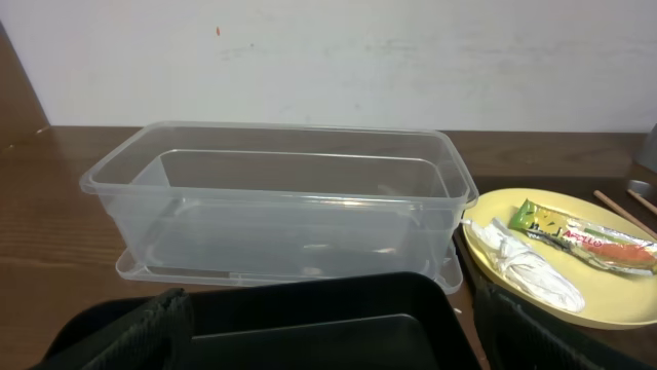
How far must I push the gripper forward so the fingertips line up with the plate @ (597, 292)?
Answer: about 15.0 centimetres
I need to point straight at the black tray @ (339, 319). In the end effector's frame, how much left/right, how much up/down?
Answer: right by 0.8 centimetres, down by 14.4 centimetres
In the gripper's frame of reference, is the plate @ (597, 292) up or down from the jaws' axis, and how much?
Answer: down by 14.0 centimetres
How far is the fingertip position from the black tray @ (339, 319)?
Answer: about 19.0 centimetres
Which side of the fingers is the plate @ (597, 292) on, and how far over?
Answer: right by 23.7 centimetres
